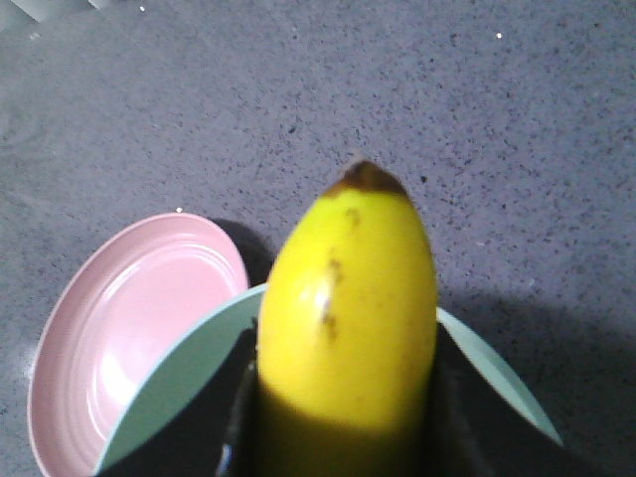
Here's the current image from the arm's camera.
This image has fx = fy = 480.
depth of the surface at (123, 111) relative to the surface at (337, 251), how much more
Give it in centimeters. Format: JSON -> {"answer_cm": 45.2}
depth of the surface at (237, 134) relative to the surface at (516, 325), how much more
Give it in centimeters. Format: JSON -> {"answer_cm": 17.3}
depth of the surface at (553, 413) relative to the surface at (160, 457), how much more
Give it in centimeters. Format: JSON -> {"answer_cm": 16.2}
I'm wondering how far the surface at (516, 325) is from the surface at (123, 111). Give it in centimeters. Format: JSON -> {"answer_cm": 46.1}
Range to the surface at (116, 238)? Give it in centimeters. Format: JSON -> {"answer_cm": 40.0}
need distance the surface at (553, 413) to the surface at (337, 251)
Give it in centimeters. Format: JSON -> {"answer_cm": 19.6}
